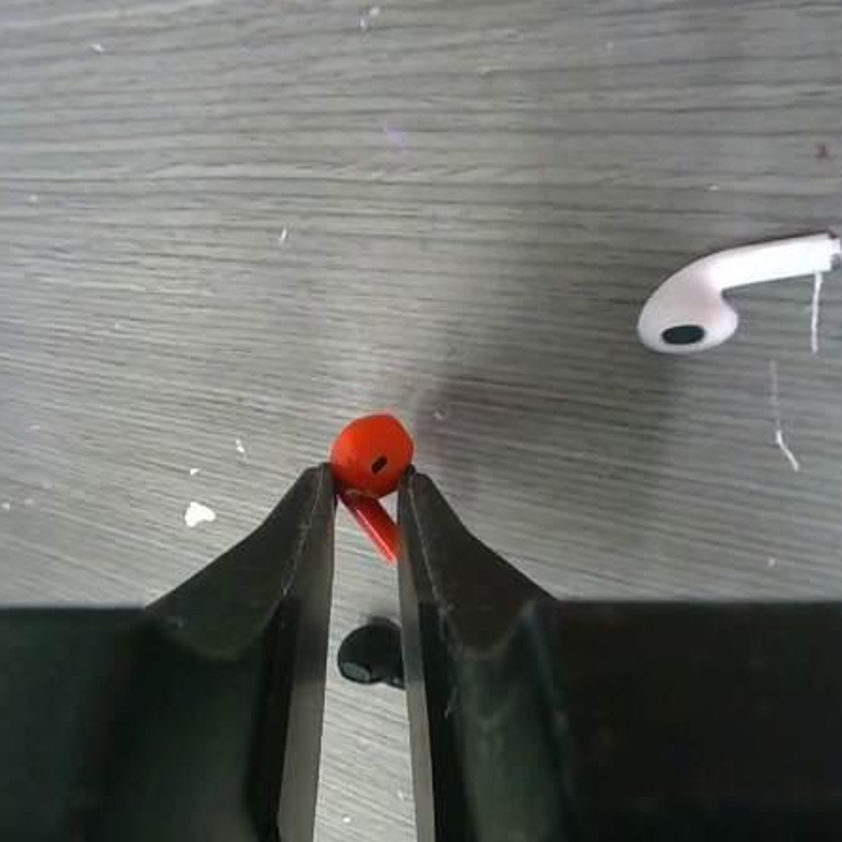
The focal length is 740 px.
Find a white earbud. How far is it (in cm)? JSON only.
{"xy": [686, 318], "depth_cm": 11.9}
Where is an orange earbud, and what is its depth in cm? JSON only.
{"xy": [372, 450], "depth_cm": 14.2}
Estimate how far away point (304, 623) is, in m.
0.085
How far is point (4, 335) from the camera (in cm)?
21.8
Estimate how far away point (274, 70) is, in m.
0.156
